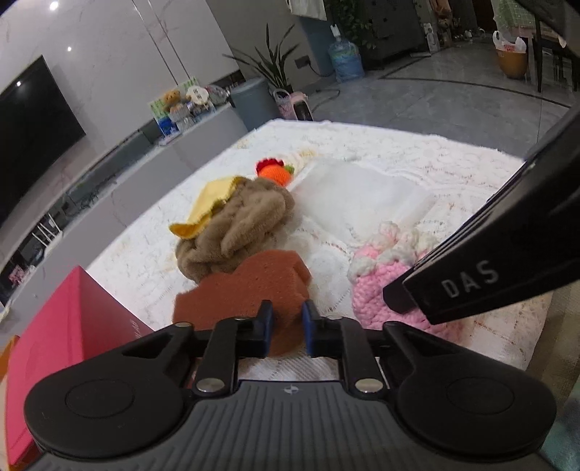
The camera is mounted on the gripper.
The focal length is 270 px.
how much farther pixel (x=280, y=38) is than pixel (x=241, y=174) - 1.35 meters
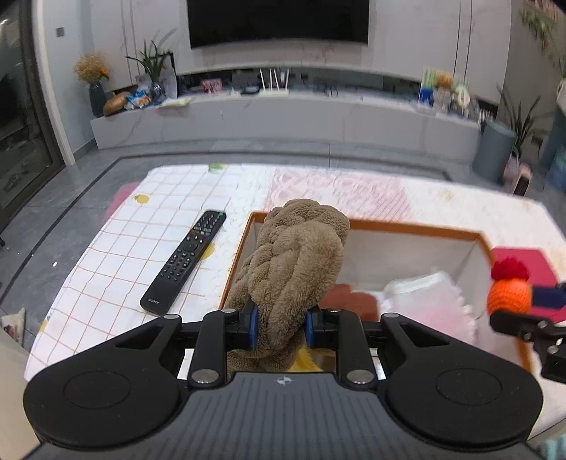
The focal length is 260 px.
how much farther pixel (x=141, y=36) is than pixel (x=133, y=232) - 0.95 meters
